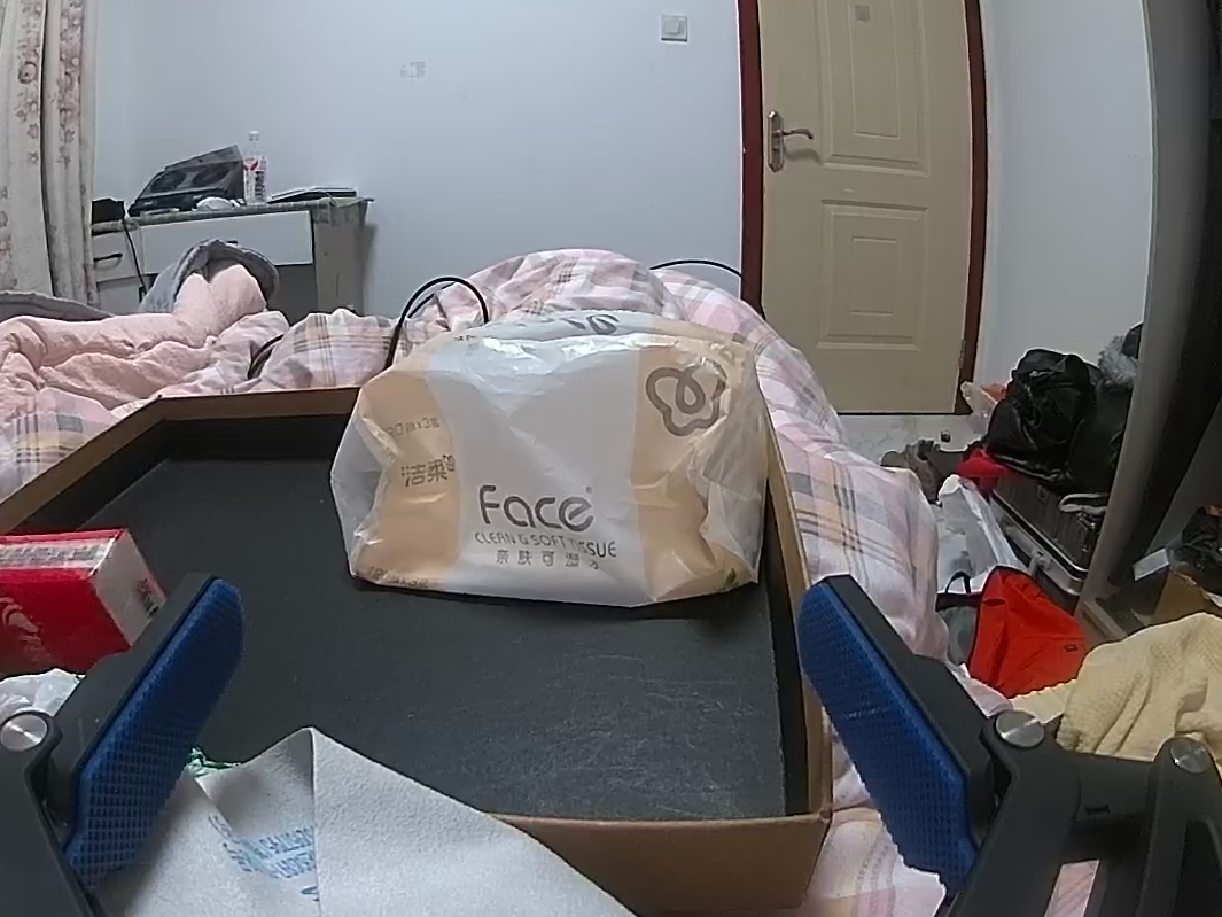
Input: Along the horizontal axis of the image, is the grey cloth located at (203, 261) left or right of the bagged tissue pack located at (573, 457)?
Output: left
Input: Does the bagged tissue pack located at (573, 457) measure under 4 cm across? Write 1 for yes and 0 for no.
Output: 0
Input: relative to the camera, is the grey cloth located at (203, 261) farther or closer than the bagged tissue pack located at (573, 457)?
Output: farther
